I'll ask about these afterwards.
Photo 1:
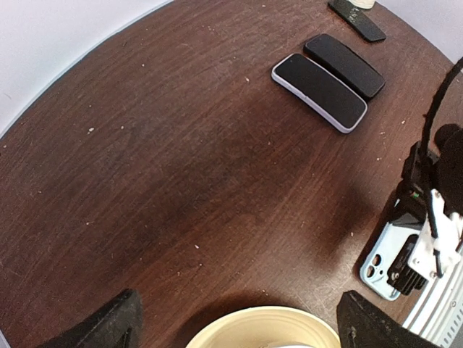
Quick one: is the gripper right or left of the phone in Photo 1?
left

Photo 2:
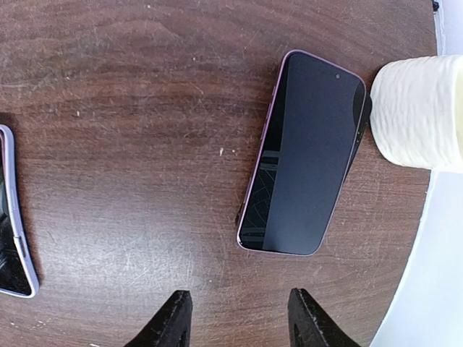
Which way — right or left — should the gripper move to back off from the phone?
left

